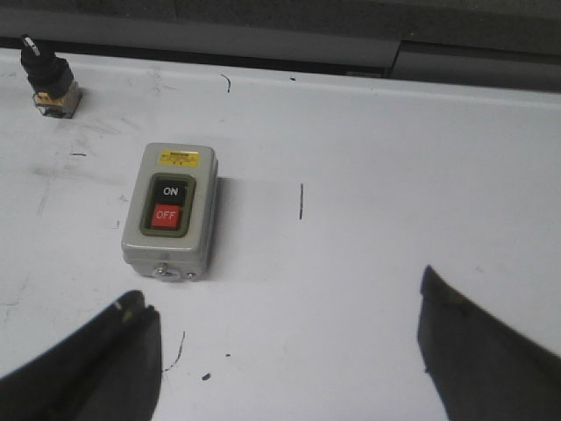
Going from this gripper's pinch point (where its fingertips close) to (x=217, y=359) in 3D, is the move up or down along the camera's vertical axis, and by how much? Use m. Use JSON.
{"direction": "down", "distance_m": 0.082}

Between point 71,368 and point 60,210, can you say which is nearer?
point 71,368

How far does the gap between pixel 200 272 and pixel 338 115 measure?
0.220 m

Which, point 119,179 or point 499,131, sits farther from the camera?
point 499,131

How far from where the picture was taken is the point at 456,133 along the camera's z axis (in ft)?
1.445

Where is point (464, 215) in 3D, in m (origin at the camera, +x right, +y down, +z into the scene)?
(0.167, 0.013, 0.389)

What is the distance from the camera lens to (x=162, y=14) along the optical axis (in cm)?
41.4

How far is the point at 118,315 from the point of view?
0.096 meters

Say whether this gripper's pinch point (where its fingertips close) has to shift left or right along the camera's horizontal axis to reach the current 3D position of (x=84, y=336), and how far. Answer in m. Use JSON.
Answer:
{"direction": "left", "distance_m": 0.042}

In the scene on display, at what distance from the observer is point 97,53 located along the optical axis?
18.44 inches

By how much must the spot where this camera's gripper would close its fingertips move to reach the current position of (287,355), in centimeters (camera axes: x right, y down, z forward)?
(0.4, 8.1, 19.9)

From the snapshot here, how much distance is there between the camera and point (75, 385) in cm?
7.4

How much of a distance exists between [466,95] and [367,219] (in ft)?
0.660

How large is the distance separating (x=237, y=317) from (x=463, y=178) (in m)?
0.247

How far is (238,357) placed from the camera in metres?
0.312

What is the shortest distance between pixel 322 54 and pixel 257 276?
0.257 meters

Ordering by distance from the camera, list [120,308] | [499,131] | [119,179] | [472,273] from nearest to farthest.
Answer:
[120,308], [472,273], [119,179], [499,131]

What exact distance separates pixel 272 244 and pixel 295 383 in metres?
0.109

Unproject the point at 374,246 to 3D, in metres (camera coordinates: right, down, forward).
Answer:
(0.082, 0.039, 0.367)

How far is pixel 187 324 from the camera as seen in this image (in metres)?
0.322

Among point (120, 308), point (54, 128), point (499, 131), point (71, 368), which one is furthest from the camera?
point (499, 131)

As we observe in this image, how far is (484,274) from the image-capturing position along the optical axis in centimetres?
35.9

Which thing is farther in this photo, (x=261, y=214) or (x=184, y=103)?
(x=184, y=103)

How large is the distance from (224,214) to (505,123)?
12.13 inches

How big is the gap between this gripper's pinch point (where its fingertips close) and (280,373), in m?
0.213

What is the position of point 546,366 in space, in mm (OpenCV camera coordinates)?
(45, 28, 73)

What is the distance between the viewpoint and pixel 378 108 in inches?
17.84
